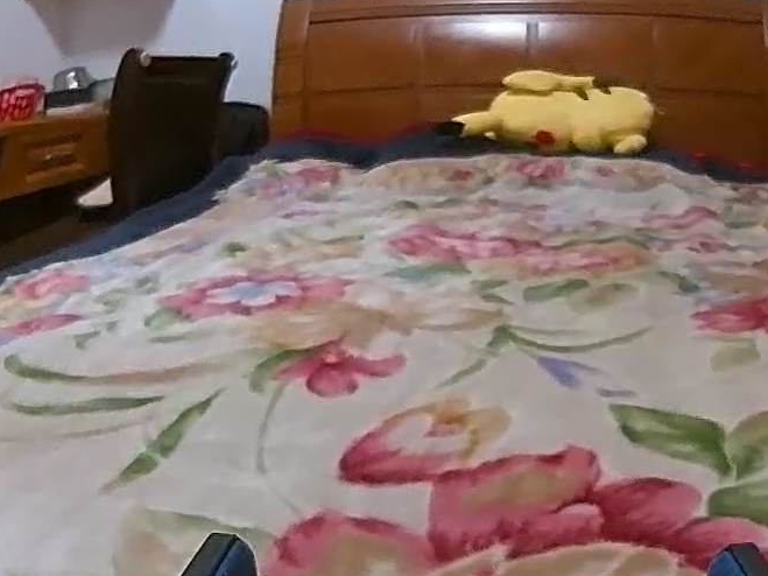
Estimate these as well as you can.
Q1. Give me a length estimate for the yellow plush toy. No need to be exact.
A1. ~0.4 meters

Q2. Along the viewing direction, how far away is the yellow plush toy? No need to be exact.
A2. ~1.6 meters

